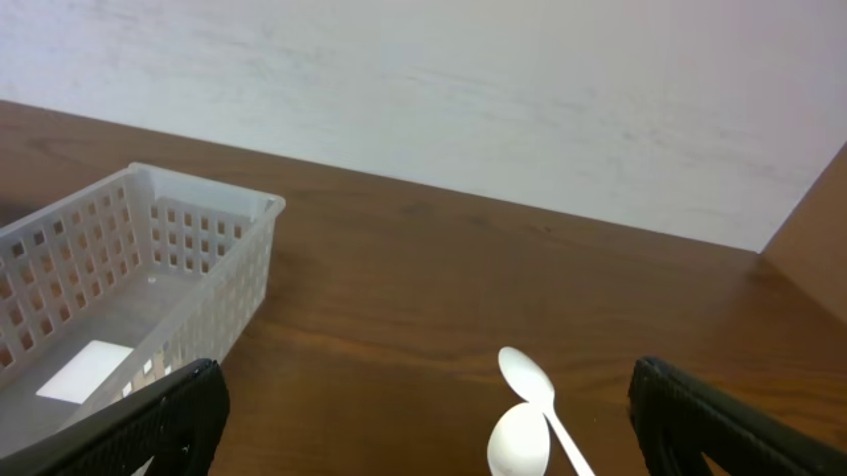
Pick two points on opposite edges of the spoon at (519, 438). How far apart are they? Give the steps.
True span ≈ 3.9 cm
Opposite edges: (490, 438), (548, 438)
Apparent span = 548 - 490 = 58 px
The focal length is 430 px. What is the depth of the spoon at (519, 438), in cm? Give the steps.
Distance from the camera = focal length × true span / apparent span = 430 × 3.9 / 58 = 28.9 cm
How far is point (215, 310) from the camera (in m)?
0.258
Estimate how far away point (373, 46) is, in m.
0.537
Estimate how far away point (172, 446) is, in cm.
8.1
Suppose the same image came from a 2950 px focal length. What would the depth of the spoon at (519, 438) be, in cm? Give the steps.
Distance from the camera = focal length × true span / apparent span = 2950 × 3.9 / 58 = 198.4 cm
